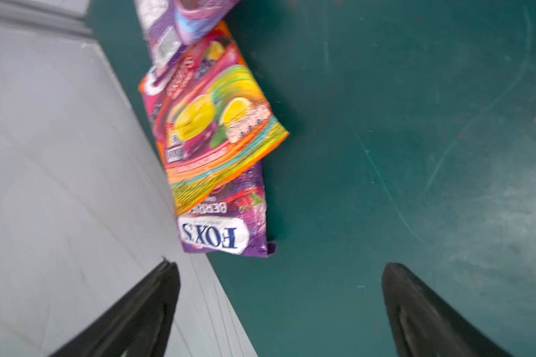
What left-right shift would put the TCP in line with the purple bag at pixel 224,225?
left: 5.5 centimetres
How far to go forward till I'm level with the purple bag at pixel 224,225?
10.5 centimetres
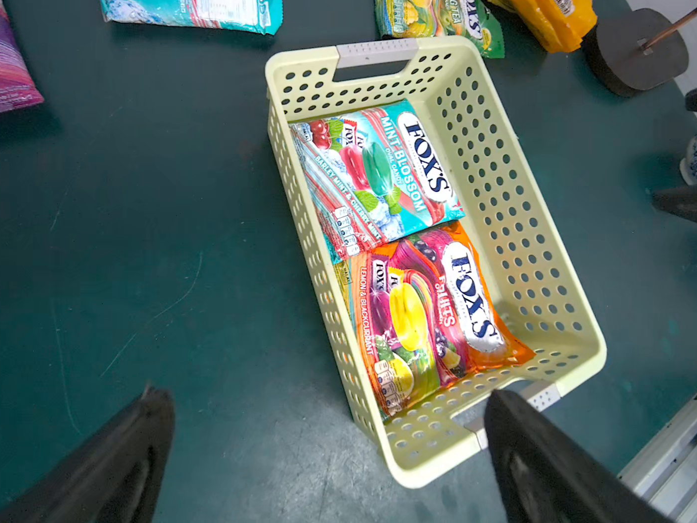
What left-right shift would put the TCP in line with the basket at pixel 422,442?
right: 6.3 centimetres
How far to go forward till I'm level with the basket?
7.6 centimetres
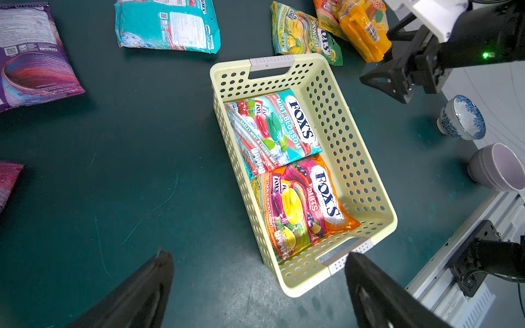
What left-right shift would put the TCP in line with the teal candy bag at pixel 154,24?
left: 17.8 centimetres
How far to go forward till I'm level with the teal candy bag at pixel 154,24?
31.1 centimetres
